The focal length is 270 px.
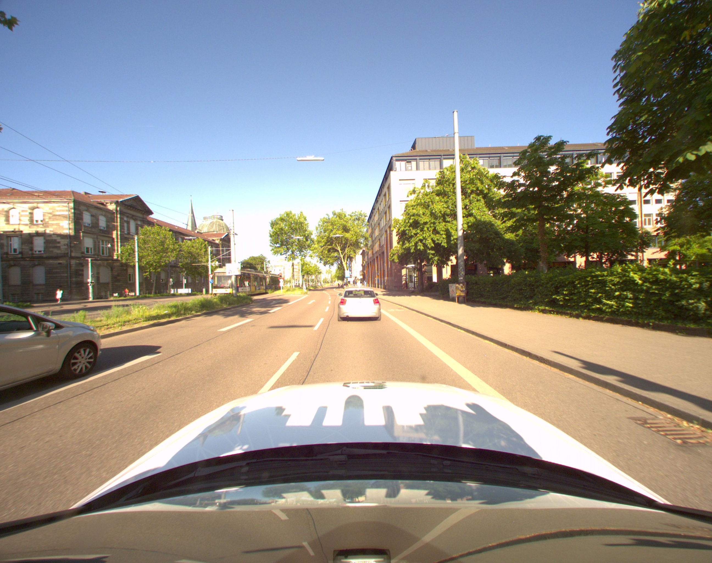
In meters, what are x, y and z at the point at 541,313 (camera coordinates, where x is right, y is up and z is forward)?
(6.93, -1.28, 10.24)

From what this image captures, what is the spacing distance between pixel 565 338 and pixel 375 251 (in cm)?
5836

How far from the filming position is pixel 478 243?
18005mm

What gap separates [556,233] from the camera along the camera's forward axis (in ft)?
76.1

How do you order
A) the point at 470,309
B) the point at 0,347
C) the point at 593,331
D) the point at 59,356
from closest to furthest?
the point at 0,347 → the point at 59,356 → the point at 593,331 → the point at 470,309

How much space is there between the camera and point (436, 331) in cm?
822

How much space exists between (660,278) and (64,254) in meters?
63.1

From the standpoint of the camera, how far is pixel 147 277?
5407 centimetres

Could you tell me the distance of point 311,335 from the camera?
26.1ft

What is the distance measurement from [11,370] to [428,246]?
17857 millimetres

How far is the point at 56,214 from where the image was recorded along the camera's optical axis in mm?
40602

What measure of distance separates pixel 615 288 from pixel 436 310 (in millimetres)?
6746

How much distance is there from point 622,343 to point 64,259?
61.5 m

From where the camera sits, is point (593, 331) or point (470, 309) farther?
point (470, 309)

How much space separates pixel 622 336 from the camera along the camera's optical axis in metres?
6.17

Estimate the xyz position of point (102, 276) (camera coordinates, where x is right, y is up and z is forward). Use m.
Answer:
(-44.22, 0.53, 45.53)

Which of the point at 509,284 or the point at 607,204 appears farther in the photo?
the point at 607,204

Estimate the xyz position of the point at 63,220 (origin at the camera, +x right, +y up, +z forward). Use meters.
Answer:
(-45.42, 8.93, 40.72)

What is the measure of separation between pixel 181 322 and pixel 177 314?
201 cm

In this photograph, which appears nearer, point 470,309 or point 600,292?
point 600,292

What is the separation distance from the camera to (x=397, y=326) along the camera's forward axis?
938 centimetres

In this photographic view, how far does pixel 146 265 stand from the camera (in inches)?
1850

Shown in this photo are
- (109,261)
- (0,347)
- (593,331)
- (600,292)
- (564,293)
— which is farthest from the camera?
(109,261)
